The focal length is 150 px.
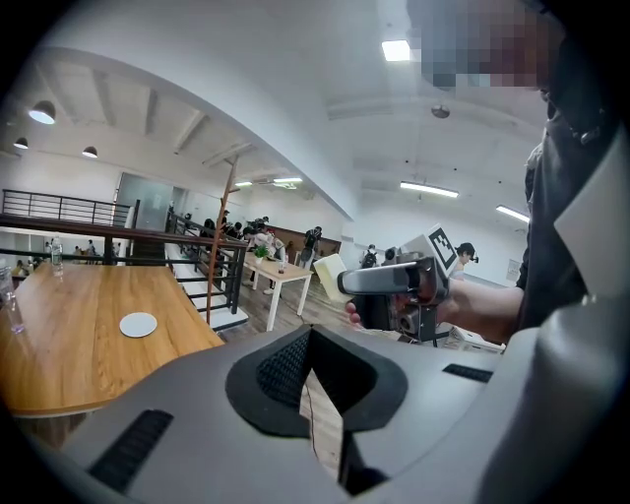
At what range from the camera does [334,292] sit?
0.163m

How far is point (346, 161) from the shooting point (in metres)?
2.896

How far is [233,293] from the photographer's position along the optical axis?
1.592 meters

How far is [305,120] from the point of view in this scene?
5.498ft

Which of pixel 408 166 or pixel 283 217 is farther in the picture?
pixel 283 217

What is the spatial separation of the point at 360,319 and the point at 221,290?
7.290ft

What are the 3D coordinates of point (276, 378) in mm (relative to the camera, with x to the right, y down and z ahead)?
(-19, 70, 65)

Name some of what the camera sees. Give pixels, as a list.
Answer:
- plate (139, 324)
- black railing (119, 237)

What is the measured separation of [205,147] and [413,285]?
592.1 centimetres

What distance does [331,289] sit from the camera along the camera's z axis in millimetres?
167

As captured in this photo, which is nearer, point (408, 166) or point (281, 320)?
point (281, 320)

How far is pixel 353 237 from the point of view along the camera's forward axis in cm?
414.2

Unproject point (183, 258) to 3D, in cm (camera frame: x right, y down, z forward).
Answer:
(-291.5, 18.3, 275.5)

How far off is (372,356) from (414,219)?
4.362 metres

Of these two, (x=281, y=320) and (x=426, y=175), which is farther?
(x=426, y=175)

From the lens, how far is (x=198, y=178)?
4500 mm

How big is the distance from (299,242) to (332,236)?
1.121 meters

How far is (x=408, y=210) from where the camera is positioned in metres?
3.493
